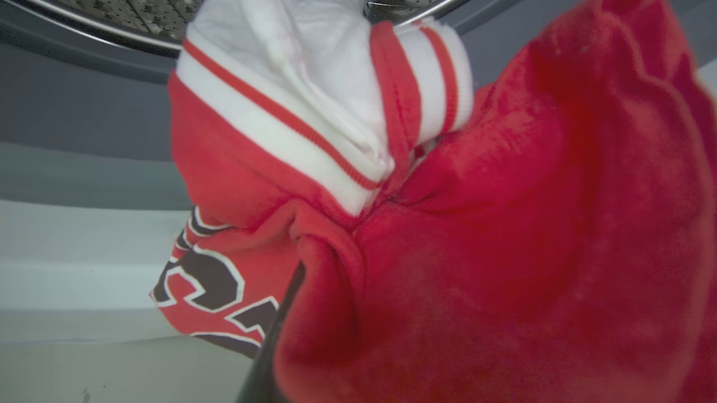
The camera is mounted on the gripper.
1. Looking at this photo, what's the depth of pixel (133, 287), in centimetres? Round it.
Approx. 15 centimetres
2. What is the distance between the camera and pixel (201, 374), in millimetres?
Approx. 346 millimetres
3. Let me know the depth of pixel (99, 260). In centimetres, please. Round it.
Approx. 13 centimetres
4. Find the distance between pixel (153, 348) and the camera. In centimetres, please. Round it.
Approx. 36 centimetres
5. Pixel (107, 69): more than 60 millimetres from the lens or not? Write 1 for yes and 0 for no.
1
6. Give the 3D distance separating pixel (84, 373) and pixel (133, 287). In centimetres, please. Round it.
Approx. 36 centimetres
